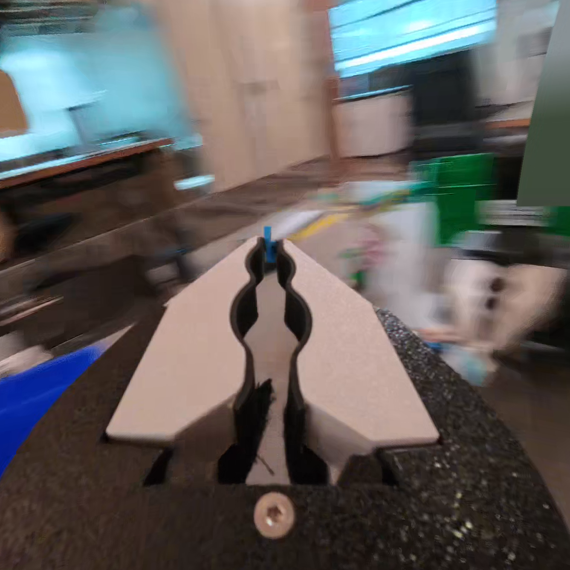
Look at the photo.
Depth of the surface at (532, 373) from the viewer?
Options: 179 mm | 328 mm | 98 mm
328 mm
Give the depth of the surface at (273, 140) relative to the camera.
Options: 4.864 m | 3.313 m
4.864 m
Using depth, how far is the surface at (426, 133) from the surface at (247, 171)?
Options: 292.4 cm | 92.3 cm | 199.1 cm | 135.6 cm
292.4 cm
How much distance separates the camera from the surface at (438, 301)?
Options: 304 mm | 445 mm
445 mm
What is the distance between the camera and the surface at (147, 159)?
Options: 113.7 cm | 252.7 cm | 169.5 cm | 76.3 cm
169.5 cm
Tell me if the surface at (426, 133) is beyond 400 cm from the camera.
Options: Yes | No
No
